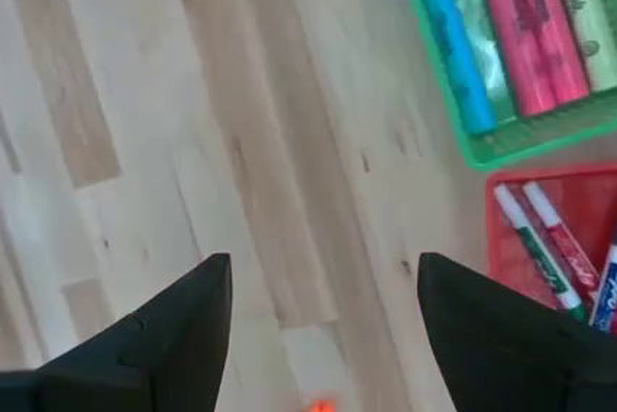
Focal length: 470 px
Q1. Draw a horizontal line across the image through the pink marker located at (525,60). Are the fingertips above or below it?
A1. below

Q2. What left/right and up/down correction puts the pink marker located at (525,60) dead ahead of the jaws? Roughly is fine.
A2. 13 centimeters right, then 3 centimeters up

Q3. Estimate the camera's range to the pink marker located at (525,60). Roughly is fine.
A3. 27 centimeters

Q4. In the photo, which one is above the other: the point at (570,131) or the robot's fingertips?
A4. the point at (570,131)

